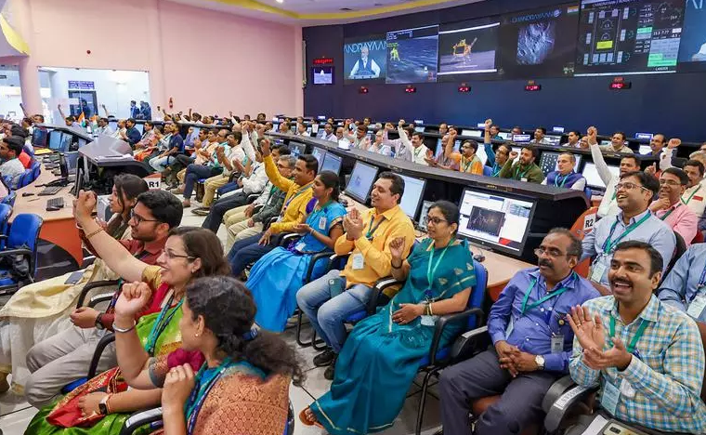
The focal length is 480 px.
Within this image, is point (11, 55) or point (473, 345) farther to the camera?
point (11, 55)

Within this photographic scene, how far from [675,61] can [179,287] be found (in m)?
9.68

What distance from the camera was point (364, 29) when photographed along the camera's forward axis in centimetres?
1543

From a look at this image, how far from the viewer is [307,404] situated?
2.82 m

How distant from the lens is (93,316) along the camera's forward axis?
2135 millimetres

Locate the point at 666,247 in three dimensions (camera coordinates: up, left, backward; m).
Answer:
(-0.19, -1.93, -2.96)

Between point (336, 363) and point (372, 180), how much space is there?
2276 millimetres

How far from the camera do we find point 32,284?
2.85 meters

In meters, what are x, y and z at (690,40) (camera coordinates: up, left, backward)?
(3.00, -5.77, -8.38)

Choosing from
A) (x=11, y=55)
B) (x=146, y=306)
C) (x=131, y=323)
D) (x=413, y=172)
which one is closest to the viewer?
(x=131, y=323)

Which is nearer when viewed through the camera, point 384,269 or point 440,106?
point 384,269

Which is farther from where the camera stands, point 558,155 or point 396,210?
point 558,155

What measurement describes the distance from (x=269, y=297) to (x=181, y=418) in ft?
7.24

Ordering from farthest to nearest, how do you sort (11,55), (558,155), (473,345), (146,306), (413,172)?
(11,55) → (558,155) → (413,172) → (473,345) → (146,306)

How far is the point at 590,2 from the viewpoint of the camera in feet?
32.1

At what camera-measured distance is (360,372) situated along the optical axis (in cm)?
246

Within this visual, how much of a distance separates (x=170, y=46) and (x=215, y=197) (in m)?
9.45

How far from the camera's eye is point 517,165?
18.8 ft

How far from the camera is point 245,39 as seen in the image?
641 inches

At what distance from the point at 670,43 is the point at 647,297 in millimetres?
8795

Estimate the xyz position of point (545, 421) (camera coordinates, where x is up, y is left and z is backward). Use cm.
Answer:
(-78, -73, -180)

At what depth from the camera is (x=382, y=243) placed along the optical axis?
3124 mm

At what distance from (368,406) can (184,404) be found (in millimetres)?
1335
